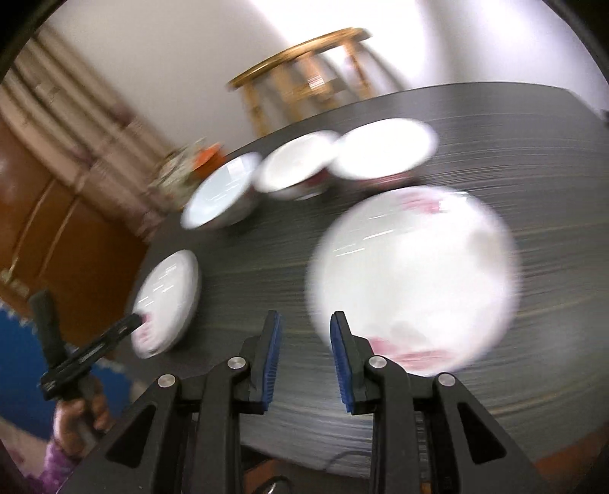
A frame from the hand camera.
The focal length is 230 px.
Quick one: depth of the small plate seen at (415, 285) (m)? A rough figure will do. About 0.19 m.
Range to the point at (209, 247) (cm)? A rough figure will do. Roughly 35 cm from the viewpoint.
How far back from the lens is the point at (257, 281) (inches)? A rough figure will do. Depth: 10 in.
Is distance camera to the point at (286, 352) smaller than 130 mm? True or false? False
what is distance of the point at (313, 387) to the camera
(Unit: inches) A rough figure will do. That's 7 in.
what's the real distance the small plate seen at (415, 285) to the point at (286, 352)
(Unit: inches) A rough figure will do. approx 5 in
